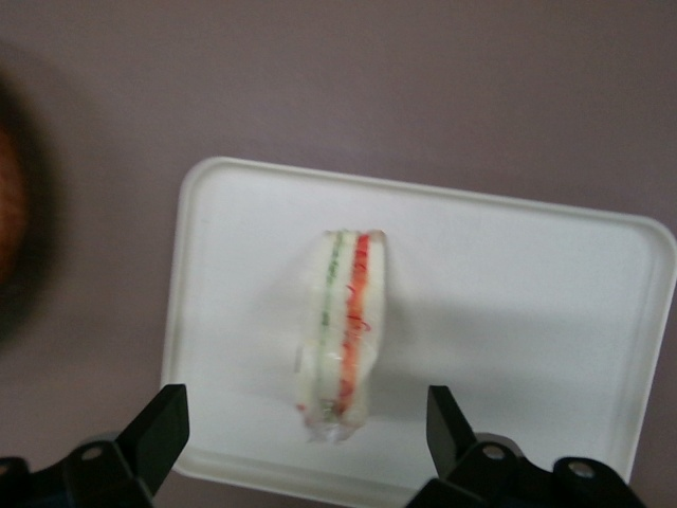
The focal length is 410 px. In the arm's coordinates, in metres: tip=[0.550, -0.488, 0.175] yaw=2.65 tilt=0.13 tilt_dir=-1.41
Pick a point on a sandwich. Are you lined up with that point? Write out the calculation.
Sandwich: at (344, 329)
Spot straight below the gripper: (333, 332)
Offset right in the image ≈ 0.007 m
Offset up in the image ≈ 0.002 m
Image right, in the arm's axes = (cos(yaw), sin(yaw)) = (cos(2.65), sin(2.65)) = (-0.882, 0.472)
Image up, in the arm's axes = (-sin(yaw), cos(yaw)) = (-0.472, -0.882)
Move = offset right * image right + offset up * image up = 0.007 * (-0.882, 0.472) + 0.002 * (-0.472, -0.882) = (-0.007, 0.002) m
Target = tip + move = (0.550, -0.488) + (-0.007, 0.002) = (0.543, -0.486) m
Distance to move = sqrt((-0.007)^2 + 0.002^2) = 0.007 m
Lined up (within 0.02 m)? 0.007 < 0.02, so yes
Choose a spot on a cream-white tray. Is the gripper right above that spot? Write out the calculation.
Cream-white tray: at (508, 297)
Spot straight below the gripper: (333, 332)
Offset right in the image ≈ 0.132 m
Offset up in the image ≈ 0.010 m
Image right, in the arm's axes = (cos(yaw), sin(yaw)) = (cos(2.65), sin(2.65)) = (-0.882, 0.472)
Image up, in the arm's axes = (-sin(yaw), cos(yaw)) = (-0.472, -0.882)
Move = offset right * image right + offset up * image up = 0.132 * (-0.882, 0.472) + 0.010 * (-0.472, -0.882) = (-0.121, 0.053) m
Target = tip + move = (0.550, -0.488) + (-0.121, 0.053) = (0.429, -0.435) m
Distance to move = sqrt((-0.121)^2 + 0.053^2) = 0.132 m
Lined up (within 0.02 m)? 0.132 >= 0.02, so no
